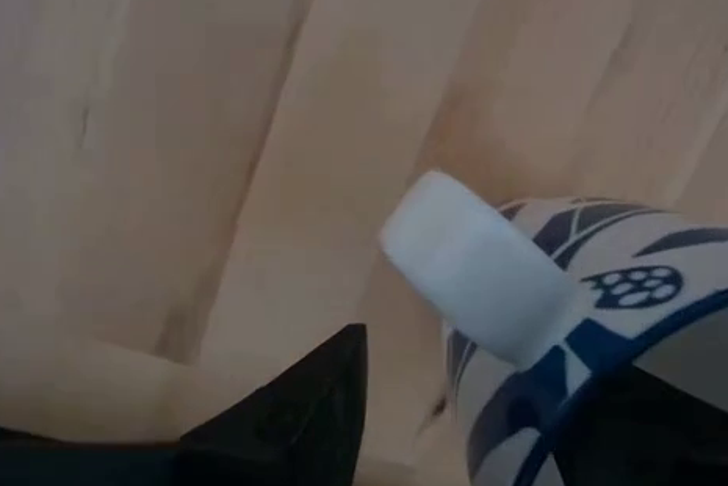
Q1. How far do I need to slide sideways to line up with the mug at pixel <622, 309>? Measure in centimetres. Leave out the unit. Positive means right.
A1. 2.4

